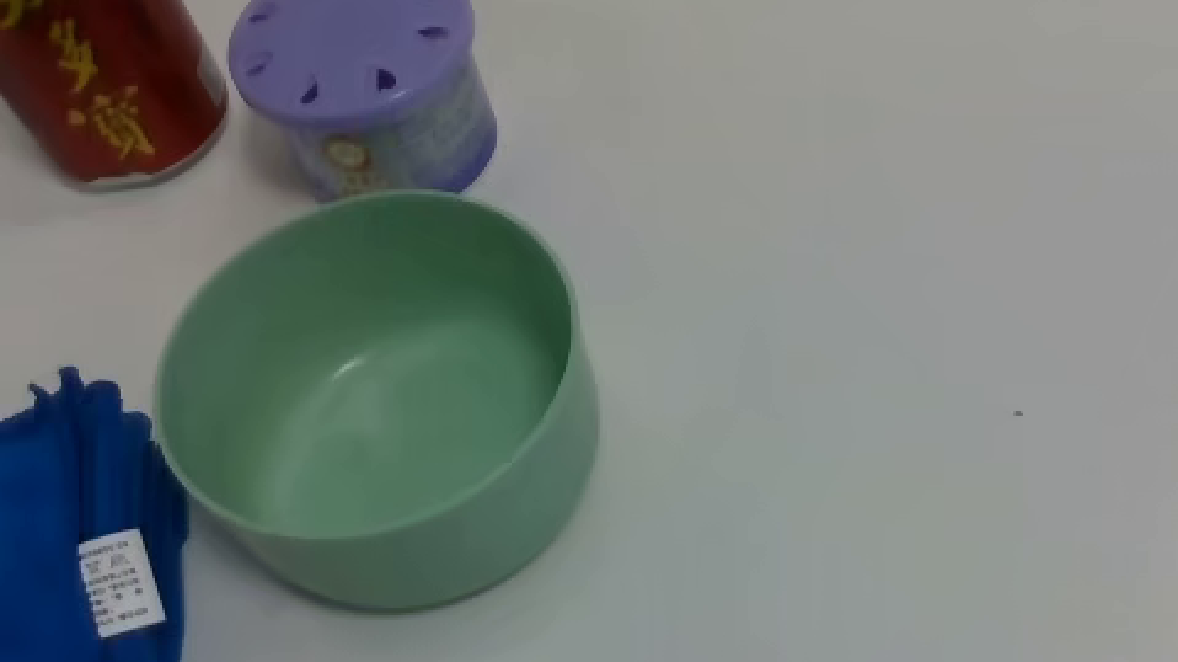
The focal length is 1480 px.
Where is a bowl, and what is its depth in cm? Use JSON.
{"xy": [382, 399], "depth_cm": 46.9}
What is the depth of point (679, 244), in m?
0.510
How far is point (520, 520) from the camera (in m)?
0.417
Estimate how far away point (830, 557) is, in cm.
42.9
